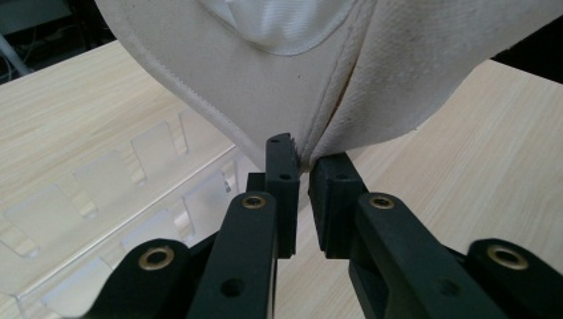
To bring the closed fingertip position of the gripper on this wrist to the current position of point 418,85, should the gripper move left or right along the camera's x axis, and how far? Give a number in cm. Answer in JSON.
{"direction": "right", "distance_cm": 2.9}

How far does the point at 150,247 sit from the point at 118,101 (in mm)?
321

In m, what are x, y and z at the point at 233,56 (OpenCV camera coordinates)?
(-0.026, -0.055, 0.154)

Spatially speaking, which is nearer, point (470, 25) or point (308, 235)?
point (470, 25)

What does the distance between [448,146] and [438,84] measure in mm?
231

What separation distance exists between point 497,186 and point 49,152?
0.418m

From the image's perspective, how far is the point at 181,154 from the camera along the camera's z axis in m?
0.240

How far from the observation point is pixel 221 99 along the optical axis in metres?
0.170

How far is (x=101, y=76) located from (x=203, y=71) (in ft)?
0.884

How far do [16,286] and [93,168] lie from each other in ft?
0.322

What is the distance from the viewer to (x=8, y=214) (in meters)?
0.163

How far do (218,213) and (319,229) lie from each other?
12.2 cm

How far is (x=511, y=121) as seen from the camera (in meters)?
0.304

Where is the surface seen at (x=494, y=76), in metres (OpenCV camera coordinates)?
(0.266, -0.104, 0.357)

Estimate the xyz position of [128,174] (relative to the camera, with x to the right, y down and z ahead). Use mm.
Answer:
(-112, 11, 209)

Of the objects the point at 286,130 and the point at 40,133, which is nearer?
the point at 286,130

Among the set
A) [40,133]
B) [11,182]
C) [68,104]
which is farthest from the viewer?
[68,104]

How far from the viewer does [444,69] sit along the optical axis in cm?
7.8

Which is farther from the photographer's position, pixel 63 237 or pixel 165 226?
pixel 63 237

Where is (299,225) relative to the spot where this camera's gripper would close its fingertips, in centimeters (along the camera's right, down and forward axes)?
(0.4, 5.0, 11.7)

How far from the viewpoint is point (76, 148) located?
0.283m

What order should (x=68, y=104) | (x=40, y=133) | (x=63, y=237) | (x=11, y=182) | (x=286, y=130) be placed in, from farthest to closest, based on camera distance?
(x=68, y=104) > (x=40, y=133) > (x=11, y=182) > (x=63, y=237) > (x=286, y=130)

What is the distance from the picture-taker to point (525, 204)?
0.784ft

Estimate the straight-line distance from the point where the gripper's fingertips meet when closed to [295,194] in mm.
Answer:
29

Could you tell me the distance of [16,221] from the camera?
0.167 meters

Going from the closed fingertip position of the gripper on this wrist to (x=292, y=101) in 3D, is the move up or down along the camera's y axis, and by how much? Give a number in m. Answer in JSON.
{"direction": "up", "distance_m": 0.027}

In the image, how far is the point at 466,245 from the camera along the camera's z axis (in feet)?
0.710
